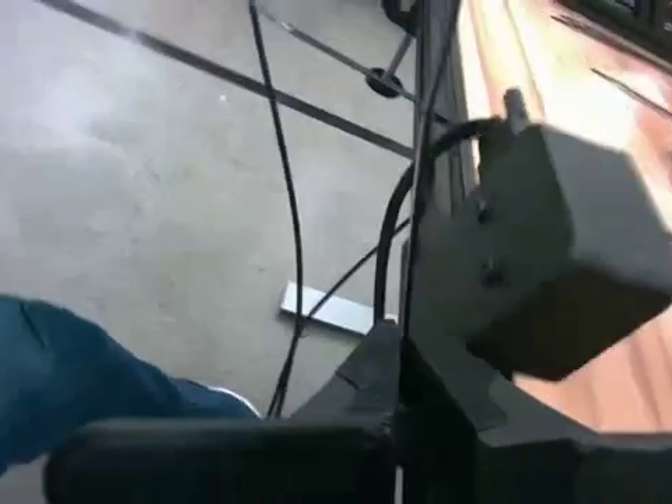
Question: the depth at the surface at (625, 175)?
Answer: That's 99 mm.

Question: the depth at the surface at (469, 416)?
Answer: That's 60 mm.

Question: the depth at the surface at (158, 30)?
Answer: That's 1515 mm.

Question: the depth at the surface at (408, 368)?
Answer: That's 89 mm.

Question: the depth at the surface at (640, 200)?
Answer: That's 94 mm.

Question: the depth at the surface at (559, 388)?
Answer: That's 123 mm.

